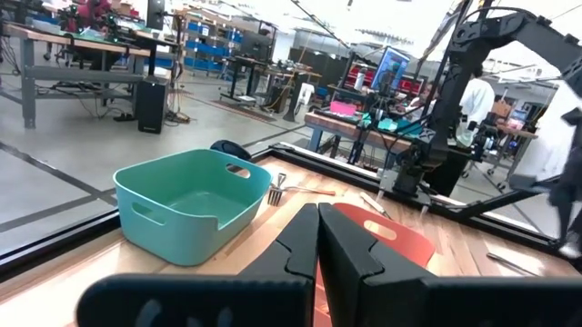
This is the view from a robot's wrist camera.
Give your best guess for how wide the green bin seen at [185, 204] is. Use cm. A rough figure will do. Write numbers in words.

twenty-one centimetres

